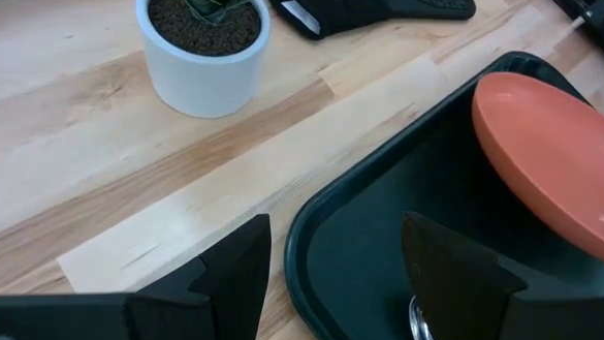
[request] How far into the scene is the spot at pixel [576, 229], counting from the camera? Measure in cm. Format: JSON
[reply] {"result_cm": 25.3}
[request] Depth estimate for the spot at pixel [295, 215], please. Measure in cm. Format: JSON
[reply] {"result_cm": 28.3}
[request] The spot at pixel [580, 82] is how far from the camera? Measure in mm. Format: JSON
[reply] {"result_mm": 486}
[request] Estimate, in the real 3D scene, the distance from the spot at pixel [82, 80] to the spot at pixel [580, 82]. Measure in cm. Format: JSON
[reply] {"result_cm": 63.3}
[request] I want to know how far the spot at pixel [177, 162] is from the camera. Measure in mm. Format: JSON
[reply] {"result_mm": 273}
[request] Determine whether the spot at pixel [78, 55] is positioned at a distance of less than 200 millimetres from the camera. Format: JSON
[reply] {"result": false}
